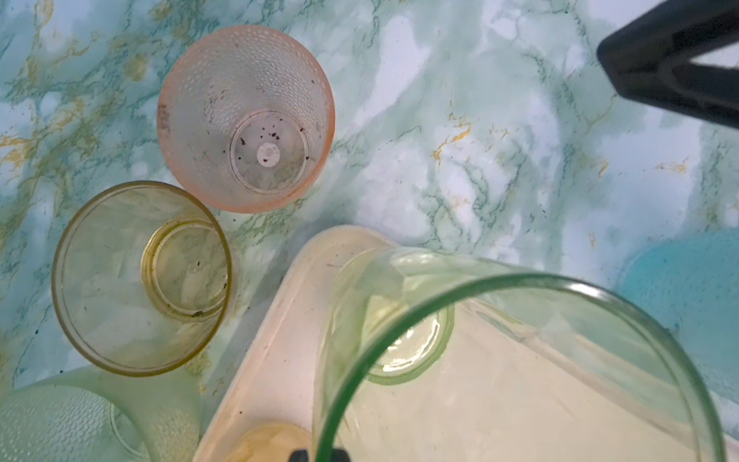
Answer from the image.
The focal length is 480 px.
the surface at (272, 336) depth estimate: 0.265 m
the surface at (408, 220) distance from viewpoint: 0.276 m
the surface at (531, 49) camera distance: 0.287 m
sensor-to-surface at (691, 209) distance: 0.294 m
